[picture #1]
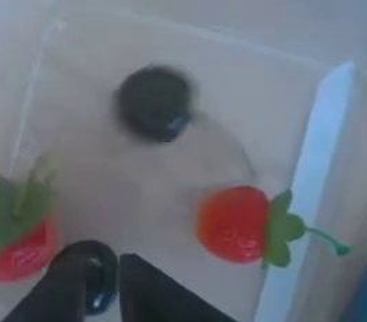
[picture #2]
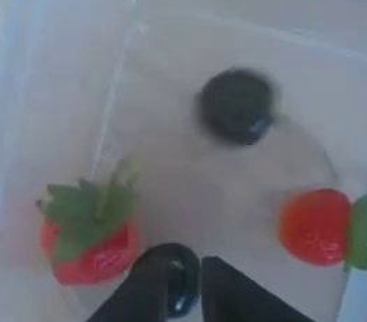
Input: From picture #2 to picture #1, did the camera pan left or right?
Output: right
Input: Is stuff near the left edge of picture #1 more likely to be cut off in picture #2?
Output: no
